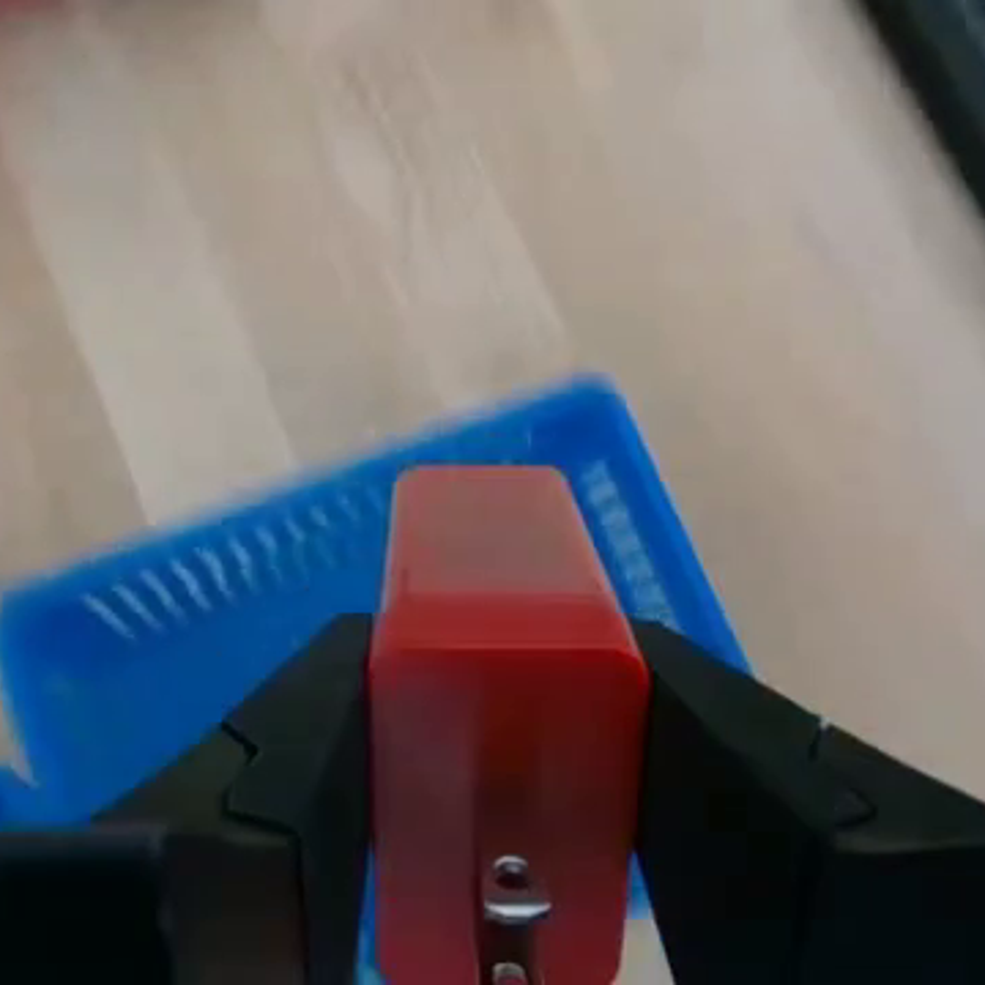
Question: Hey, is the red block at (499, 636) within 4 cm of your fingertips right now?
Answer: yes

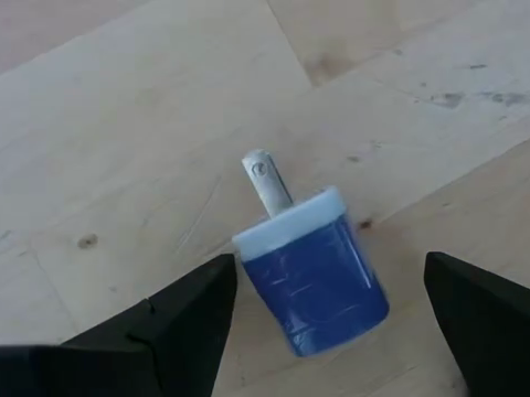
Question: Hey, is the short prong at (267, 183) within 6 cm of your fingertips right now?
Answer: yes

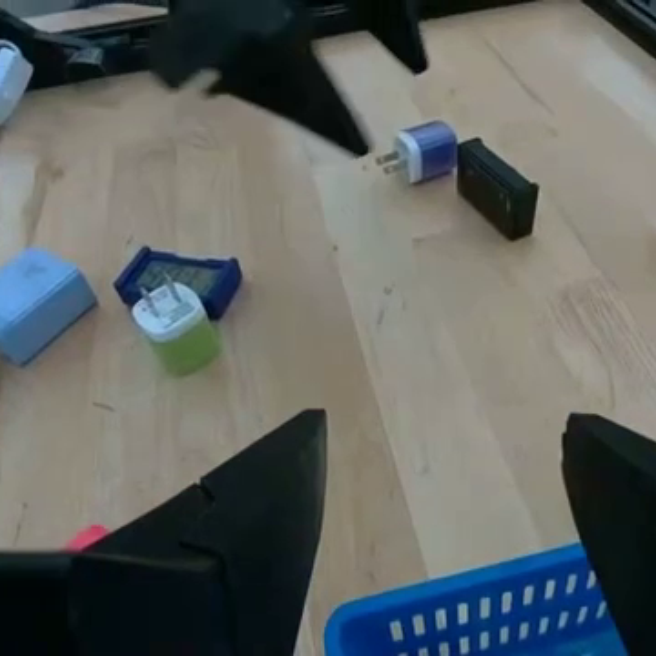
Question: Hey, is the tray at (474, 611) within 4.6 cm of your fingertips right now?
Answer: no

